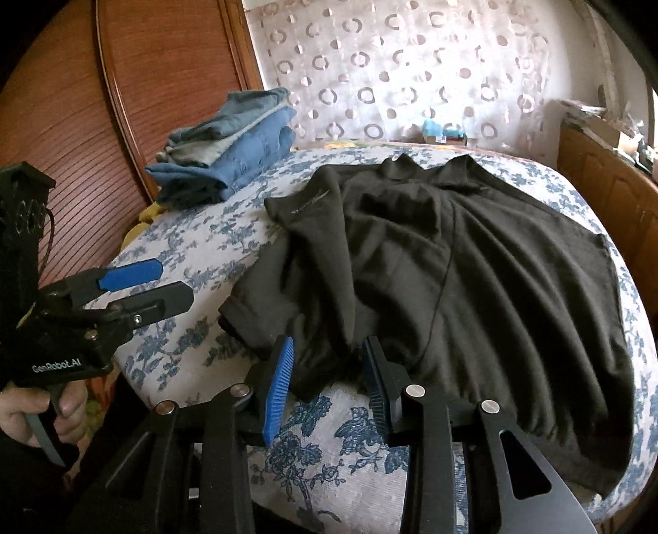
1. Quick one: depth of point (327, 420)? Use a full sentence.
Point (327, 420) is at a depth of 11.7 centimeters.
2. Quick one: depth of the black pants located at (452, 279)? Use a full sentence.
The black pants located at (452, 279) is at a depth of 15.5 centimeters.
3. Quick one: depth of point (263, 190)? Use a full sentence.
Point (263, 190) is at a depth of 34.7 centimeters.
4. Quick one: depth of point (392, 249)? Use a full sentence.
Point (392, 249) is at a depth of 17.1 centimeters.
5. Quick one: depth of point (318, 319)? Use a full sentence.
Point (318, 319) is at a depth of 14.4 centimeters.
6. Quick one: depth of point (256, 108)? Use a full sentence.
Point (256, 108) is at a depth of 35.6 centimeters.
